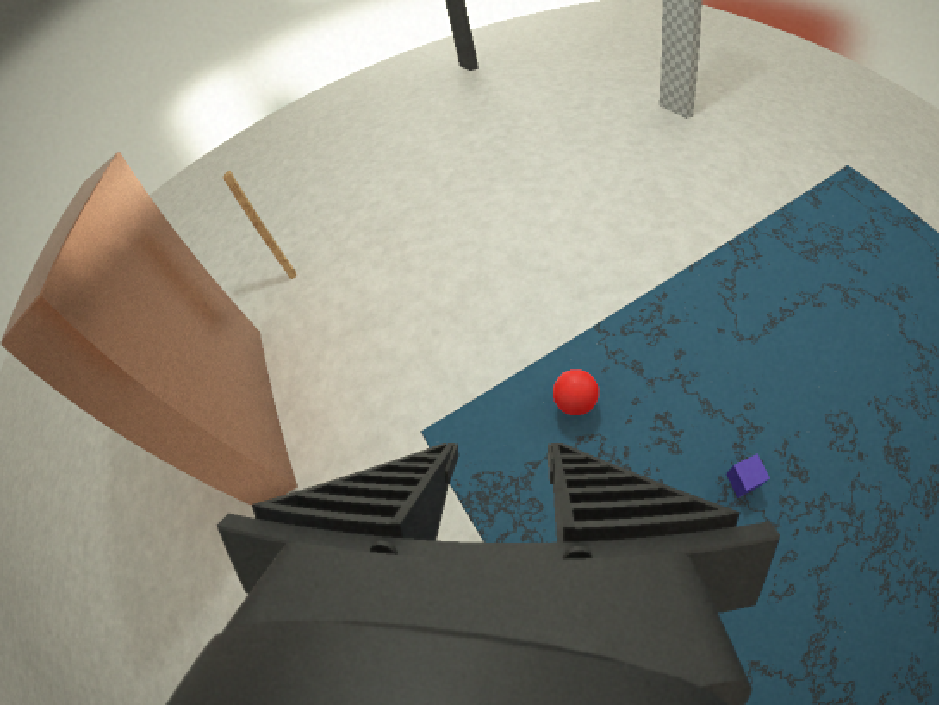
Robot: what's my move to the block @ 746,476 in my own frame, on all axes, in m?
Travel 0.231 meters right, 0.163 meters down and 0.237 meters forward.
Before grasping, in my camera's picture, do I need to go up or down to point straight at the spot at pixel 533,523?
Down in the wrist-cam view.
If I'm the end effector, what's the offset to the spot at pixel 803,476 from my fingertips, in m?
Move the gripper 0.319 meters right, 0.180 meters down and 0.249 meters forward.
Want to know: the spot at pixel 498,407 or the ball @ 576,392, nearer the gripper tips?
That would be the ball @ 576,392.
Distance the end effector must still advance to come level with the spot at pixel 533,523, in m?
Roughly 0.259 meters ahead of the tips.
